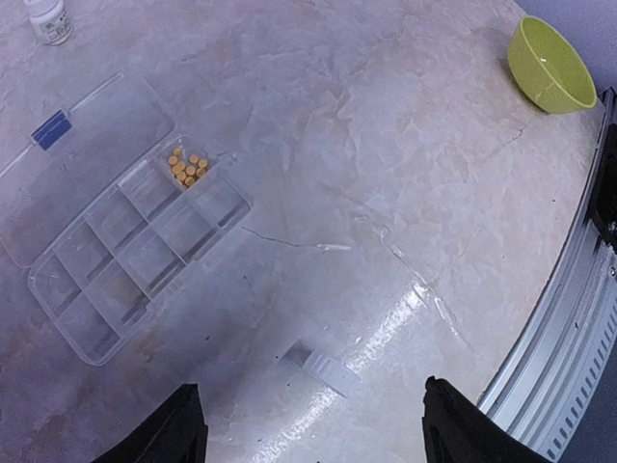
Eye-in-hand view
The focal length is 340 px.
Is the white pill bottle positioned to the left or right of the gripper in this frame?
Left for the white pill bottle.
What is the up/down distance the TCP must travel in the tool frame to align with the white pill bottle? I need it in centimeters.
Nudge it 15.3 cm up.
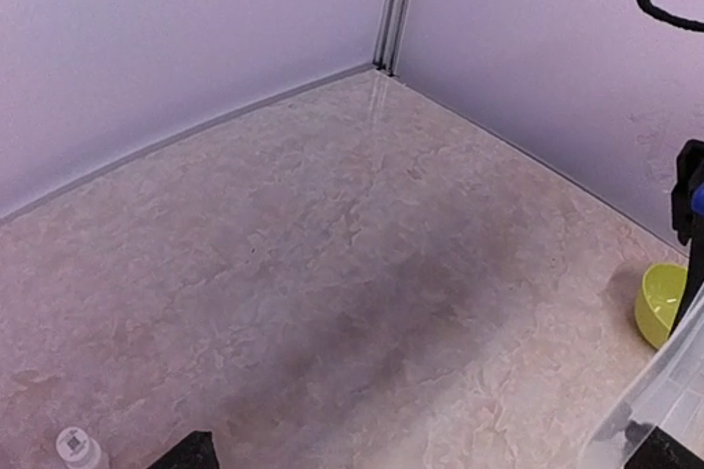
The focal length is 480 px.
Is the bottle at 81,453 positioned to the left or right of the gripper in this frame?
Left for the bottle at 81,453.
What is the up/down distance the TCP must travel in the tool frame to align with the bottle at 81,453? I need it in centimeters.
Nudge it 14.9 cm down.
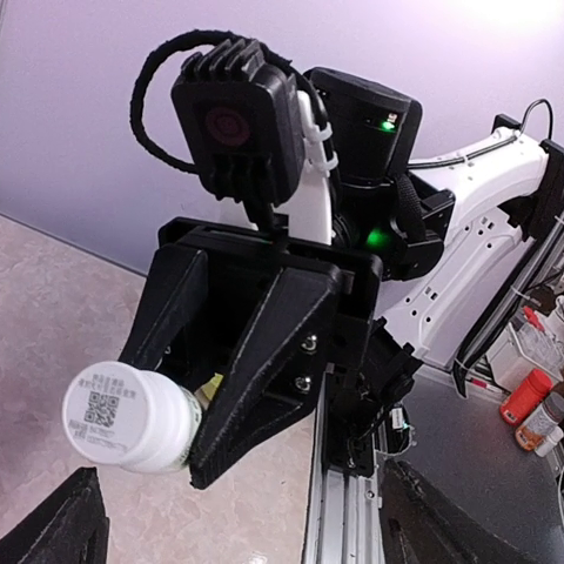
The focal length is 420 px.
Is the container at 131,420 positioned to the left or right of the gripper in this frame?
Left for the container at 131,420.
What is the up/down distance the TCP must travel in the tool frame to align with the container at 131,420? I need it in centimeters.
Nudge it 1.8 cm up.
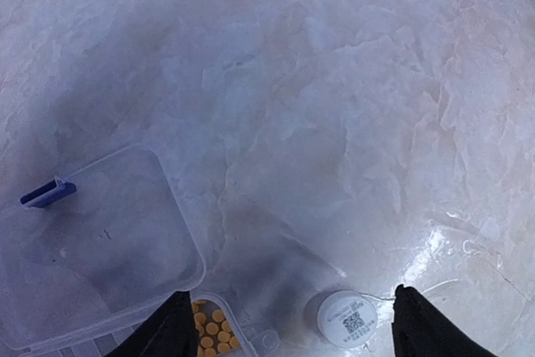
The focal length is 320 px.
Is the white cap positioned to the left or right of the gripper in this frame?
Right for the white cap.
What is the up/down distance the TCP must travel in the tool frame to align with the white cap? I need it in centimeters.
Nudge it 3.3 cm down.
